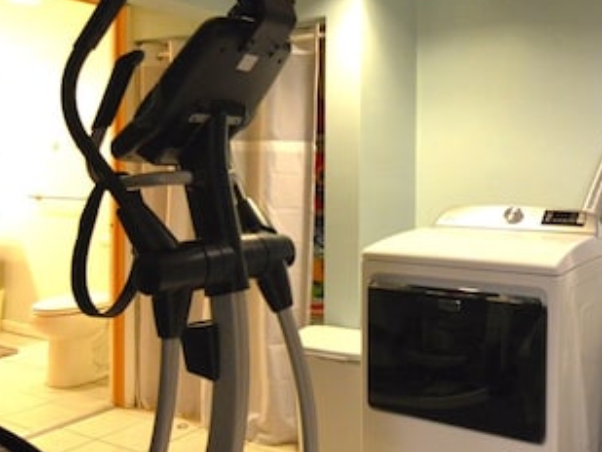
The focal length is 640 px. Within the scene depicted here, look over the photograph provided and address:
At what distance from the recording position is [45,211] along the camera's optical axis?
505 centimetres

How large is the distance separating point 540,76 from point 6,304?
4.45 metres

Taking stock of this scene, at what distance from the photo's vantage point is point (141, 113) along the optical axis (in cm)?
152

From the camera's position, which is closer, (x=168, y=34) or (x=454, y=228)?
(x=454, y=228)

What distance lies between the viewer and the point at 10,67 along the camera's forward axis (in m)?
5.09

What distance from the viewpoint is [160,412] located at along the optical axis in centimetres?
153

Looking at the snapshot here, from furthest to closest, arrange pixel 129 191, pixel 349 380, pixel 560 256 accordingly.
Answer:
pixel 349 380
pixel 560 256
pixel 129 191

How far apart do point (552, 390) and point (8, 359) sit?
12.9 ft

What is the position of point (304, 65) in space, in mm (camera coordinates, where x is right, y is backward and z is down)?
(29, -2959, -740)

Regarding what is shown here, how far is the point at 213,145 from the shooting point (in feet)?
5.01

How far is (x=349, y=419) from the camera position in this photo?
2.48m

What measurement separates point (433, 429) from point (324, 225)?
1123mm

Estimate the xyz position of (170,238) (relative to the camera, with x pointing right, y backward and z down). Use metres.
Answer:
(-0.28, -1.50, 0.03)

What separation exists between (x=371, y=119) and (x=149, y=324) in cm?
165

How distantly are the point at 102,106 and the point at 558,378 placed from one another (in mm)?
1466

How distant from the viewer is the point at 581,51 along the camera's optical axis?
101 inches

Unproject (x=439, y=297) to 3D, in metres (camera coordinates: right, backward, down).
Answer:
(0.46, -2.06, 0.23)

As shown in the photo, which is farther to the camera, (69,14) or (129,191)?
(69,14)

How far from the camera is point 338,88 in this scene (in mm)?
2775

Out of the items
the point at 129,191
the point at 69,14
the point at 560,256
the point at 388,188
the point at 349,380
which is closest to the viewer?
the point at 129,191

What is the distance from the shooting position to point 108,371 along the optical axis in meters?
4.26

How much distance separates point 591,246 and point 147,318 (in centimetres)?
234

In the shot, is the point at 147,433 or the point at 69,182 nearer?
the point at 147,433
